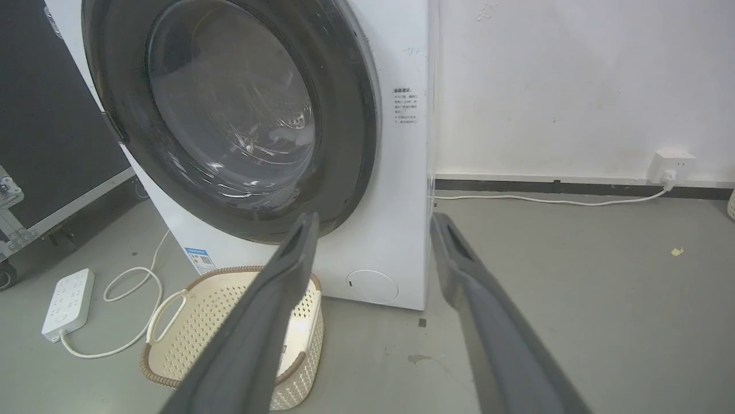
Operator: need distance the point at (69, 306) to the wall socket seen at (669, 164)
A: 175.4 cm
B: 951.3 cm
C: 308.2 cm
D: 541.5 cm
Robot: A: 175.4 cm
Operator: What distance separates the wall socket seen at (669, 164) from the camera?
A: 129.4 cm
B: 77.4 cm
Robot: B: 77.4 cm
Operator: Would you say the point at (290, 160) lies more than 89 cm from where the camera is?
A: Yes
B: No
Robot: B: No
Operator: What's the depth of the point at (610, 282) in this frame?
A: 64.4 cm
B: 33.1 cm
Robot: A: 64.4 cm
